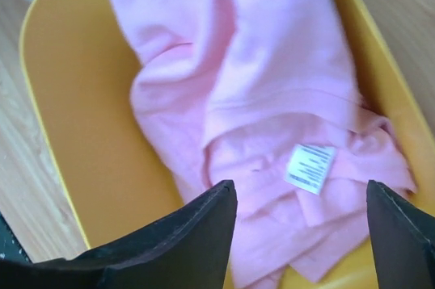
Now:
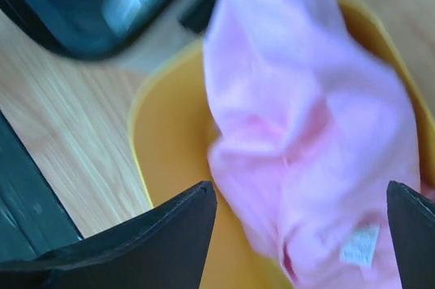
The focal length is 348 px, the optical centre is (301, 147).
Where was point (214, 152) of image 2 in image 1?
[134, 88]
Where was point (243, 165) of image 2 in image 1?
[168, 103]
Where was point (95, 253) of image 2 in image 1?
on the gripper
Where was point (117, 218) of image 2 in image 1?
[38, 185]
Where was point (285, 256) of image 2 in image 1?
hidden
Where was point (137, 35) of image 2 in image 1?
out of view
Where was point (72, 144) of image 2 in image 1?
out of view
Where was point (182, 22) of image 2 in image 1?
out of view
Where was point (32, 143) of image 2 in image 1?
out of view
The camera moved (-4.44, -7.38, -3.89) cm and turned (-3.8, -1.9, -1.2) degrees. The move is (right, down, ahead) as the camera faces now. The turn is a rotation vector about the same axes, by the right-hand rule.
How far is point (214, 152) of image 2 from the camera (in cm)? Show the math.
In image 1: (134, 88)
Lens distortion: small
Without the rotation = (134, 88) rotated by (3.8, 1.9, 1.2) degrees = (147, 62)
Parallax in y = 62 − 152 = -90 px
Pixels from centre = 62 − 147 = -85 px
Depth = (focal length × move down − pixels from centre × move ahead) ÷ parallax = (348 × (-7.38) − (-85) × (-3.89)) ÷ (-90) = (-2568.24 − 330.65) ÷ (-90) = -2898.89 ÷ (-90) = 32.2 cm
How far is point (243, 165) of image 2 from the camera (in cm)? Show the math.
In image 1: (168, 103)
Lens distortion: small
Without the rotation = (168, 103) rotated by (3.8, 1.9, 1.2) degrees = (181, 77)
Parallax in y = 77 − 165 = -88 px
Pixels from centre = 77 − 147 = -70 px
Depth = (focal length × move down − pixels from centre × move ahead) ÷ parallax = (348 × (-7.38) − (-70) × (-3.89)) ÷ (-88) = (-2568.24 − 272.3) ÷ (-88) = -2840.54 ÷ (-88) = 32.3 cm
